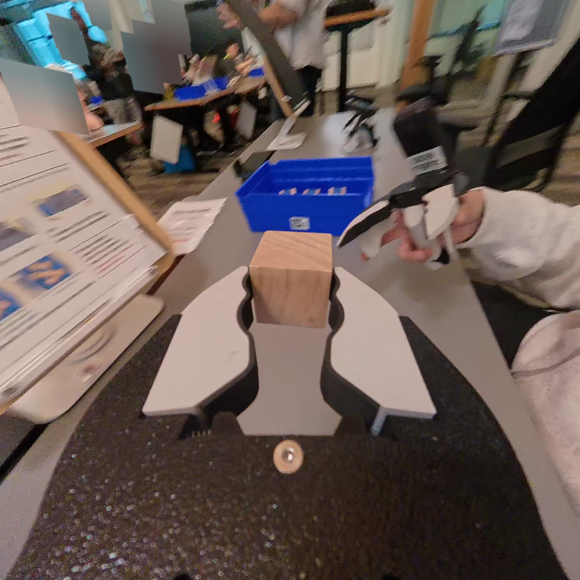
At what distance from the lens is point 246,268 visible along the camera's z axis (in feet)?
0.39

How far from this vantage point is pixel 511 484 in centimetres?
4.8

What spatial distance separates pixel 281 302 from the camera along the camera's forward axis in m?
0.12

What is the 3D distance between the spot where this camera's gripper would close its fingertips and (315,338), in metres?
0.24

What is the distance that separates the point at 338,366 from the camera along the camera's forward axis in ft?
0.24

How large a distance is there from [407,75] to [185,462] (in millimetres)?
4121

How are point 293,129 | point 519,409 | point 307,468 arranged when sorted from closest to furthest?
1. point 307,468
2. point 519,409
3. point 293,129

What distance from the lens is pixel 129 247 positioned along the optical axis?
0.36 m

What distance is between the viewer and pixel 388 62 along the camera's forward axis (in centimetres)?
489.7

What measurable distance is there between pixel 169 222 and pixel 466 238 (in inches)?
28.00

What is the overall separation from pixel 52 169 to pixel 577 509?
2.243 feet

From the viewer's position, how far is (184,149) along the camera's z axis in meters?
3.16

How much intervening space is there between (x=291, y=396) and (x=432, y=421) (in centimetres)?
27.4

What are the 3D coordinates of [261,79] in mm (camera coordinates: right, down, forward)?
(-432, -3224, 3723)

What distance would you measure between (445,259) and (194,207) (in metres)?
0.70

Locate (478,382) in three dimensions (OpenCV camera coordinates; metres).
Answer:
(0.228, 0.112, 0.294)

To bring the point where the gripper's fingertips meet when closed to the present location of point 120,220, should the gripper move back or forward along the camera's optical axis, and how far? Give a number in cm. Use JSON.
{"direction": "forward", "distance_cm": 21.6}

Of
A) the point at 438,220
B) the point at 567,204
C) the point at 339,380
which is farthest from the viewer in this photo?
the point at 567,204

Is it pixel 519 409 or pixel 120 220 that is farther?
pixel 120 220

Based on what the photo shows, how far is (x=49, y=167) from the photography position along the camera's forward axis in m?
0.31

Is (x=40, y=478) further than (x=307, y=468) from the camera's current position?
Yes

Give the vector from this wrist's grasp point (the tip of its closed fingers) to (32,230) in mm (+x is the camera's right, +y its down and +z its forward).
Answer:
(-304, -59, 144)

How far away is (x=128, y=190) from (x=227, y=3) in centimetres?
97.7

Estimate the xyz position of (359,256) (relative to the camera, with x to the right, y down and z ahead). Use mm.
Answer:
(141, -68, 492)

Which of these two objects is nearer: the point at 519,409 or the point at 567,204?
the point at 519,409

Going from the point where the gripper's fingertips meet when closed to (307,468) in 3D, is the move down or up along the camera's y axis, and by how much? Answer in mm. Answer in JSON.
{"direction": "down", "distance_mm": 46}

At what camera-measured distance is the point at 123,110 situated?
3.29 metres
